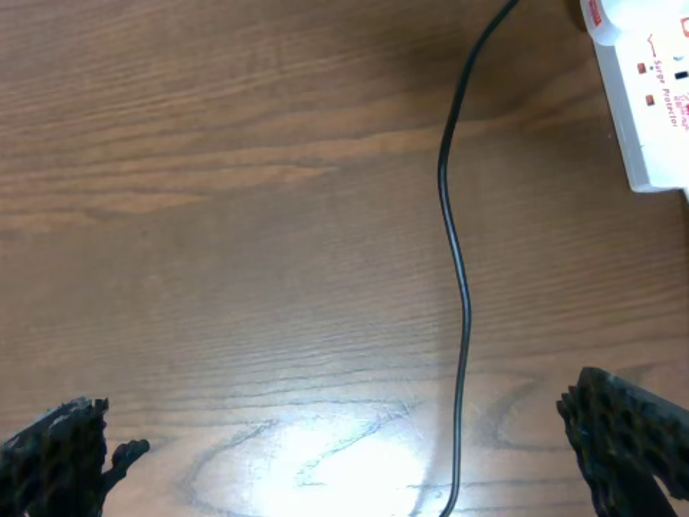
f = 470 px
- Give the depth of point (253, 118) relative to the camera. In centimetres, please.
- 35.9 cm
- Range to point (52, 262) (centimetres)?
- 36.8 cm
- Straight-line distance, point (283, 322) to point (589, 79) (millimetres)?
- 285 mm
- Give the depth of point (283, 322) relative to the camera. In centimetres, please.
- 35.3 cm
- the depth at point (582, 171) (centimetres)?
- 34.1 cm
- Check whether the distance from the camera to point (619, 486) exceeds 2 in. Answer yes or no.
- yes
